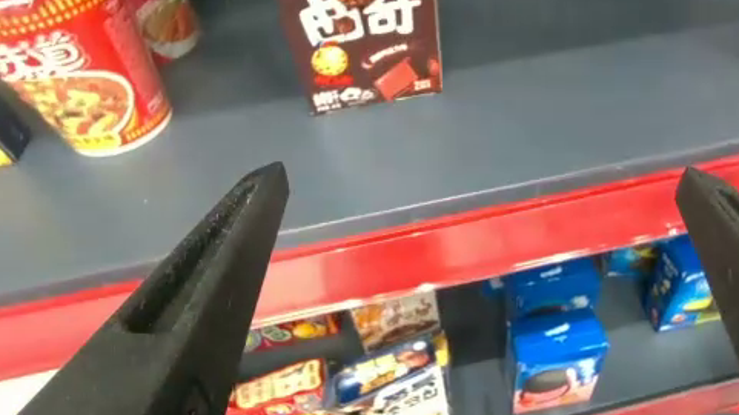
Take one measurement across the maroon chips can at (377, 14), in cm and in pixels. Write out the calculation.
Real size ≈ 8.8 cm
Endpoints: (283, 21), (435, 10)
Size in pixels = √((435 - 283)² + (21 - 10)²) = 152 px
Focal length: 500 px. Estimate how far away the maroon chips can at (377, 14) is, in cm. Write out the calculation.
Depth = focal length × real size / size in pixels = 500 × 8.8 / 152 = 28.9 cm
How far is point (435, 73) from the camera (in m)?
0.324
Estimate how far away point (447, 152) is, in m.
0.290
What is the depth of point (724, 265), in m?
0.108
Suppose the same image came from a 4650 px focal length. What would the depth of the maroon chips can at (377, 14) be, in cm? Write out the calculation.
Depth = focal length × real size / size in pixels = 4650 × 8.8 / 152 = 269.2 cm
